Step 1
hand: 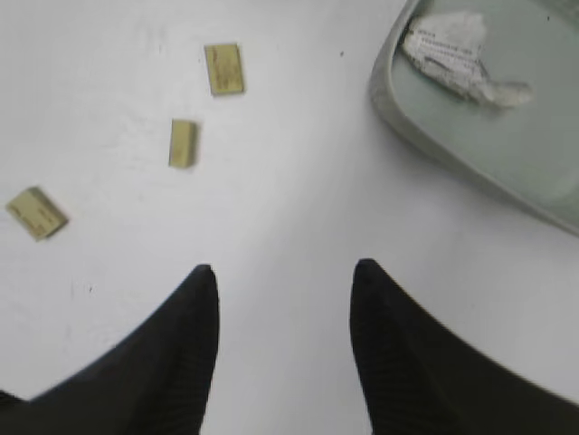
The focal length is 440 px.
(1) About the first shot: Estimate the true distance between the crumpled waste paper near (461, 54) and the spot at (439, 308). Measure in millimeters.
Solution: 185 millimeters.
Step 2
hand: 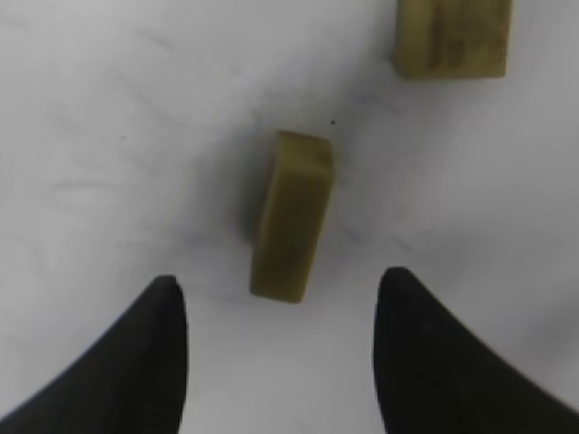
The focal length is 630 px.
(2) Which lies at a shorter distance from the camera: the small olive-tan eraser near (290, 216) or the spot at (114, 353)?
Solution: The spot at (114, 353).
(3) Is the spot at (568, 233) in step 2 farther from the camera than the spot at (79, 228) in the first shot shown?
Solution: No.
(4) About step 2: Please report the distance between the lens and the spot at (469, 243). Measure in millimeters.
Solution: 160 millimeters.
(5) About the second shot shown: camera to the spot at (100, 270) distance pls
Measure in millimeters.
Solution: 160 millimeters.
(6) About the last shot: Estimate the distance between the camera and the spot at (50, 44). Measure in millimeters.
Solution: 134 millimeters.
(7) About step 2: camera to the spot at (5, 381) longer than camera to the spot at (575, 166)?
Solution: Yes.
